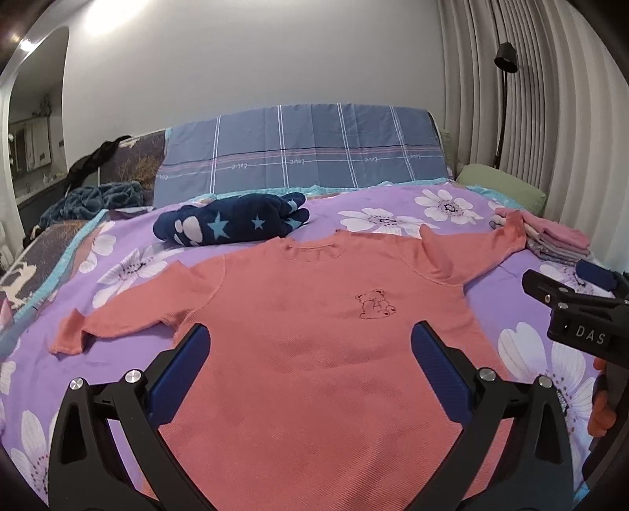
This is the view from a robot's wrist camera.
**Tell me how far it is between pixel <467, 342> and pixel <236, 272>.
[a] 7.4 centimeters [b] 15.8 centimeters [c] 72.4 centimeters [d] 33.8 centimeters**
[d]

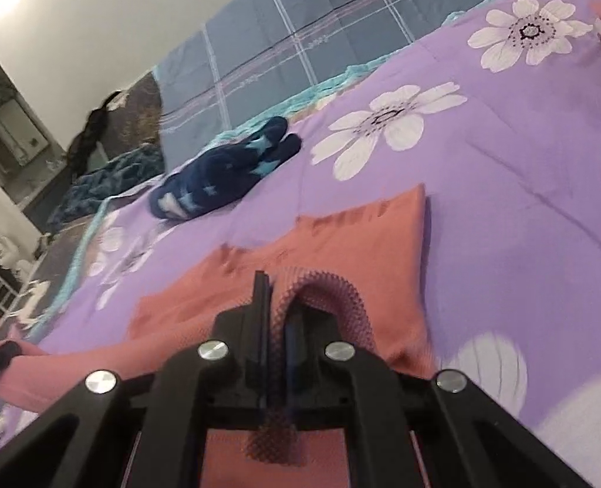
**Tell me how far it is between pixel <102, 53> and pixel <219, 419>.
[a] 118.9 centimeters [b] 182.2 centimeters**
[b]

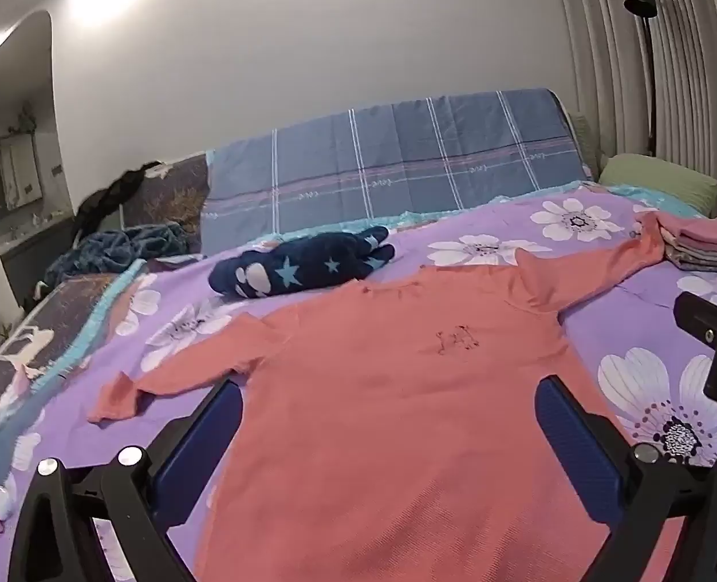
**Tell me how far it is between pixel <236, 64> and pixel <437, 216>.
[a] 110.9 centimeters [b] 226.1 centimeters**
[a]

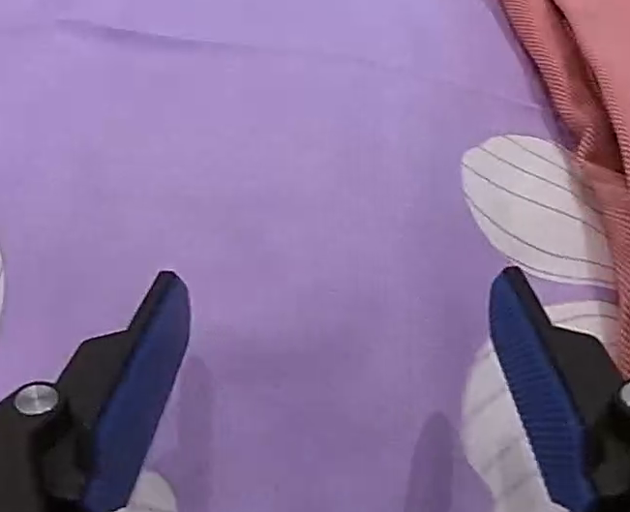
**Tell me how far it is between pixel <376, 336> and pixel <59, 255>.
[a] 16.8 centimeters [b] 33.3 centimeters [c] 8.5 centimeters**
[c]

